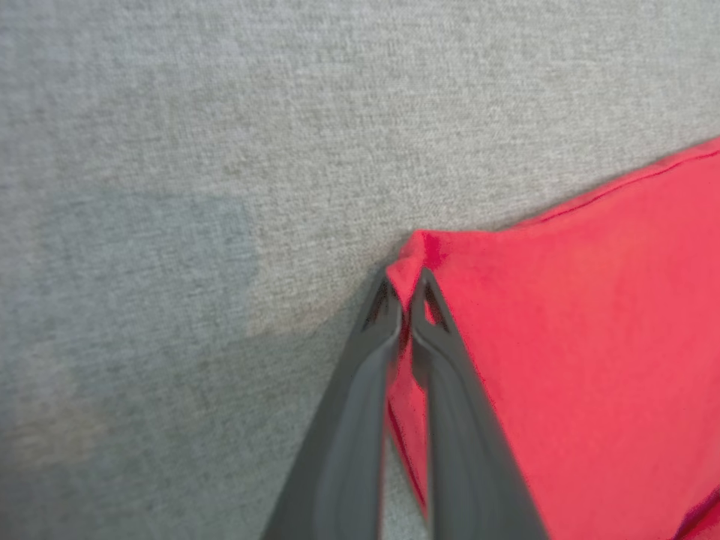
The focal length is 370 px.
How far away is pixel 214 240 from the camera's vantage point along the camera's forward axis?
0.085 meters

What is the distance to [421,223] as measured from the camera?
100 millimetres

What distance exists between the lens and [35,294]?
2.97 inches

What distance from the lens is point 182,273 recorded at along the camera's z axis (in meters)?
0.083

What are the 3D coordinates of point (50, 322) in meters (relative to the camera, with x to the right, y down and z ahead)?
(-0.062, 0.011, 0.077)

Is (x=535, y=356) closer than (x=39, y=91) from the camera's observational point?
No

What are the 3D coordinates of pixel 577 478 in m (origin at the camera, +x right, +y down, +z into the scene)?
(0.078, 0.075, 0.125)

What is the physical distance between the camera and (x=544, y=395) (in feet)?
0.384

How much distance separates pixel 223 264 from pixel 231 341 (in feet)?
0.059

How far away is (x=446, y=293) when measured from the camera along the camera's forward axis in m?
0.104

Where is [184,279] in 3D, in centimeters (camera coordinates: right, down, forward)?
(-3.9, 0.2, 8.3)

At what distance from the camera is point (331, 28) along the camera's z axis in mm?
90

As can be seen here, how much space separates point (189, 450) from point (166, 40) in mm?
92

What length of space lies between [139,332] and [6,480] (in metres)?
0.039

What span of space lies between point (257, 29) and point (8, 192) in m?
0.062

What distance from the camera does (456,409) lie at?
6.4cm

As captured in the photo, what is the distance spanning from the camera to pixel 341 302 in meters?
0.095

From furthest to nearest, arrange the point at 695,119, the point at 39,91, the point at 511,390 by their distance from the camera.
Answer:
the point at 695,119 > the point at 511,390 > the point at 39,91

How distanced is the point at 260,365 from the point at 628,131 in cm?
14.6

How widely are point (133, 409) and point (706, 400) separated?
0.211 metres

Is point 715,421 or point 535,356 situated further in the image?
point 715,421

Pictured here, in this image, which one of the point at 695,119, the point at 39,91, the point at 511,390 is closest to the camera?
the point at 39,91

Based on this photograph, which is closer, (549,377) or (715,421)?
(549,377)
